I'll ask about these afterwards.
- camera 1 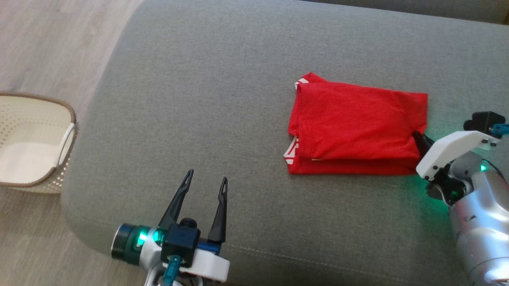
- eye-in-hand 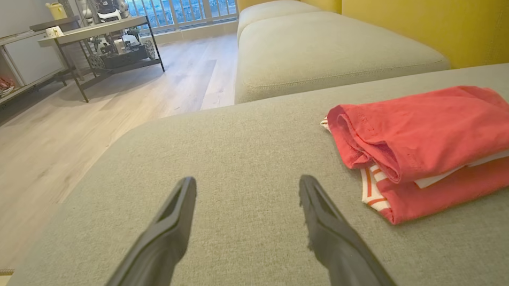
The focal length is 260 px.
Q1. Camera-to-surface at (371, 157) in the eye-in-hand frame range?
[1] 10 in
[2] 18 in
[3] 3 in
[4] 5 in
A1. [1] 10 in

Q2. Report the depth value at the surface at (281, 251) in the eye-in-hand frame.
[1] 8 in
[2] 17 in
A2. [1] 8 in

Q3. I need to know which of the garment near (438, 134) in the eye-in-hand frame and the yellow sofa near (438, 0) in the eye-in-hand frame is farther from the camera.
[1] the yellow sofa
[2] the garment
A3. [1] the yellow sofa

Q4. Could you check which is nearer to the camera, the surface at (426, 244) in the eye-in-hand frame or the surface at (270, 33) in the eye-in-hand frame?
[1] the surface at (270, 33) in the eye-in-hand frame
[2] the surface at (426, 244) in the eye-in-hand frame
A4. [2] the surface at (426, 244) in the eye-in-hand frame

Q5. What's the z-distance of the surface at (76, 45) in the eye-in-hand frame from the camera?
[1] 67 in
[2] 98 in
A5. [2] 98 in

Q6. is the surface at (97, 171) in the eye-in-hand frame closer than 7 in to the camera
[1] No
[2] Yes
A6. [1] No

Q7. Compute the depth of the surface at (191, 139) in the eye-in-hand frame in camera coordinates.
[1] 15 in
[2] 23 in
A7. [1] 15 in

